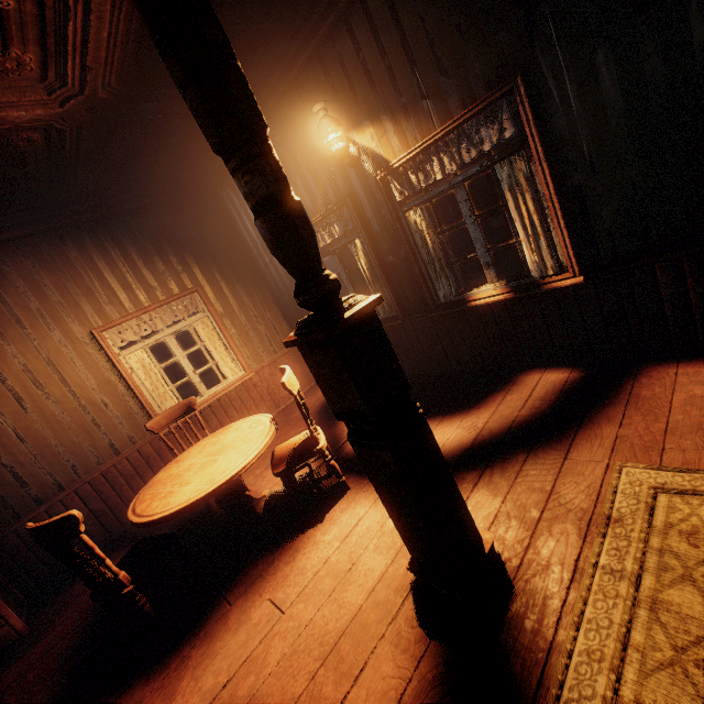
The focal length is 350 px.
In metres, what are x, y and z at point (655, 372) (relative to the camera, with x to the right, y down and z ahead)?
(2.39, 0.16, 2.77)

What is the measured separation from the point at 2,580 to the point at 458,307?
224 inches

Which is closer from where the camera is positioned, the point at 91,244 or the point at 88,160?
the point at 88,160

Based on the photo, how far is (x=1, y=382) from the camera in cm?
404

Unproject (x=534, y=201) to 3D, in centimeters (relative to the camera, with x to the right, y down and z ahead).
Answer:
(151, -124, 292)

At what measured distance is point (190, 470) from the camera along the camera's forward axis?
314cm

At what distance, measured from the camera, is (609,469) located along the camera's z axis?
2.18 m

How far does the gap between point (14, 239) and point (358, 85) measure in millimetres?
4347

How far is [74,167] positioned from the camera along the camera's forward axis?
149 inches

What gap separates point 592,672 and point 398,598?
37.8 inches

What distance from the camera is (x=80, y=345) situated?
4531 millimetres

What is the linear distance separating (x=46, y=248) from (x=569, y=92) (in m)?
5.72

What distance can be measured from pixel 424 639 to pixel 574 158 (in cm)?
331

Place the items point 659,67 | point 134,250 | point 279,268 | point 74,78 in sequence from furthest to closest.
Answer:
point 279,268 → point 134,250 → point 74,78 → point 659,67

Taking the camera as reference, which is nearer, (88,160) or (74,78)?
(74,78)

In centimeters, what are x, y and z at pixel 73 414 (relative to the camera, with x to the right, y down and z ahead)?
(-350, 78, 441)

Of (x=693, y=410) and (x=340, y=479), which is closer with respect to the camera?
(x=693, y=410)

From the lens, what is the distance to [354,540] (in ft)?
8.56

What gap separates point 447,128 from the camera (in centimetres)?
304

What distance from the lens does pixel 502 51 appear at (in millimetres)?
2617

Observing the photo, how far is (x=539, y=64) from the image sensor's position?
252 centimetres

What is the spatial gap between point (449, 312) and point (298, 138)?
277cm

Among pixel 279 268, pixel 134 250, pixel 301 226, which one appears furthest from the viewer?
pixel 279 268
